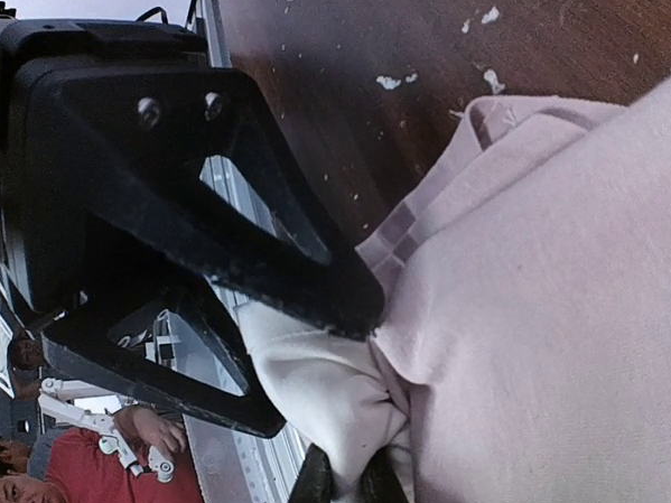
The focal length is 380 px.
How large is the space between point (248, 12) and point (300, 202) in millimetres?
206

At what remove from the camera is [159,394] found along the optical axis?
93 millimetres

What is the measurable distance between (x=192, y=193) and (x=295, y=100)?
0.103 metres

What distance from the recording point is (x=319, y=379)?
8.3 cm

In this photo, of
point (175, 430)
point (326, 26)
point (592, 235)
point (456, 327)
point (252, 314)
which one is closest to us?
point (592, 235)

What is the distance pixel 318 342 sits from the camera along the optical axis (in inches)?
3.40

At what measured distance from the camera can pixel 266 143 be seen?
0.093 meters

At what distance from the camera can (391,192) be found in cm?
10.1

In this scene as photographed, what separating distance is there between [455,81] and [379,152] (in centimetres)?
3.3

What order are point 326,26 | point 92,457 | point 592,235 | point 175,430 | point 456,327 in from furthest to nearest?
point 92,457, point 175,430, point 326,26, point 456,327, point 592,235

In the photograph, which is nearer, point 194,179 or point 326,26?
point 194,179

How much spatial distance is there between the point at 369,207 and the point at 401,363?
0.047 metres

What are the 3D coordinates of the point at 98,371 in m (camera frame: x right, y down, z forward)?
(-0.068, 0.034, 0.091)

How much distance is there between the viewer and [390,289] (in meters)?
0.092

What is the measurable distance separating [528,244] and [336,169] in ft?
0.258

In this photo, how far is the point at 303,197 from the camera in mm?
91

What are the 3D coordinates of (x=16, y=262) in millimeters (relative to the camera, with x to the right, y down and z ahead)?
(-76, 2, 69)

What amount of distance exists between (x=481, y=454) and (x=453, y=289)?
0.034 meters

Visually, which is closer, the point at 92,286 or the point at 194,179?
the point at 194,179

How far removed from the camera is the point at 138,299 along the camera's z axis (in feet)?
0.369

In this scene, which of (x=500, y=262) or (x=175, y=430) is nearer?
(x=500, y=262)

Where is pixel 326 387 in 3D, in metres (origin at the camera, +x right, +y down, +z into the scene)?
(-0.002, 0.030, 0.081)

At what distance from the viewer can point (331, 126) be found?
0.127 m
